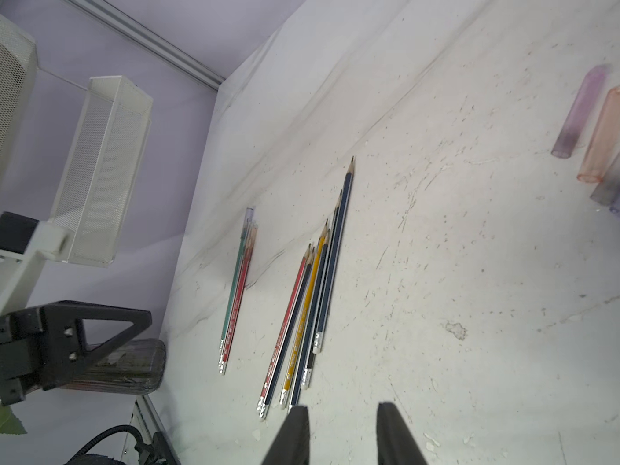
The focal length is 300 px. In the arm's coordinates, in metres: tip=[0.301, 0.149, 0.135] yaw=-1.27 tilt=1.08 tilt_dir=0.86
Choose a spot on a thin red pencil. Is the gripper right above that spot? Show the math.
Thin red pencil: at (251, 243)
Spot straight below the gripper: (487, 402)
Gap right in the picture ~ -0.301 m
Gap up in the picture ~ 0.183 m
Picture right, in the arm's axes = (cos(yaw), sin(yaw)) = (cos(-1.27), sin(-1.27)) = (0.296, -0.955)
Picture up, in the arm's axes = (-sin(yaw), cos(yaw)) = (0.955, 0.296)
Move = gap right * picture right + gap up * picture up = -0.301 * (0.296, -0.955) + 0.183 * (0.955, 0.296) = (0.086, 0.342) m
Target = tip + move = (0.301, 0.149) + (0.086, 0.342) = (0.387, 0.491) m
Length of the move = sqrt(0.086**2 + 0.342**2) = 0.353 m
Lined up (within 0.02 m)? 0.353 >= 0.02, so no
